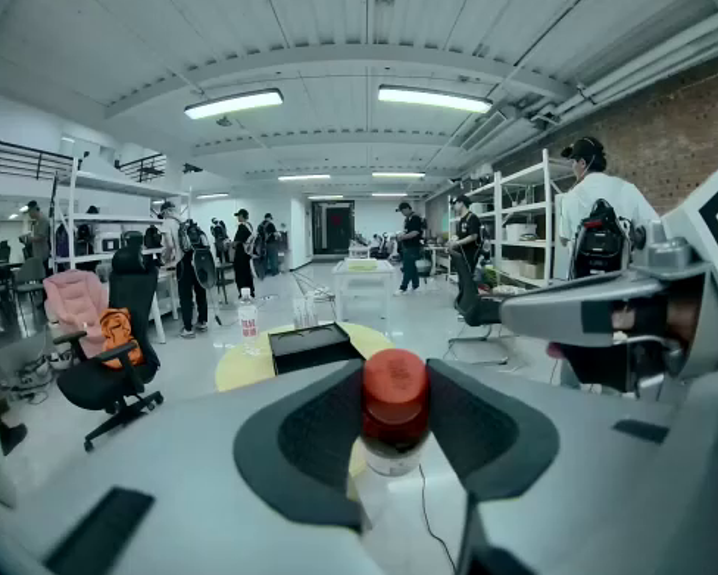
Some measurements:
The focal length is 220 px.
Straight-line distance, the spot at (x=337, y=191) to the box seen at (x=311, y=344): 15.9 ft.
The image puts the box seen at (x=311, y=344) at a depth of 2.3 ft.
Between the spot at (x=337, y=191) and the spot at (x=561, y=250), the one lying at greater depth is the spot at (x=337, y=191).
Of the spot at (x=242, y=230) and the spot at (x=530, y=256), the lower depth value goes to the spot at (x=530, y=256).
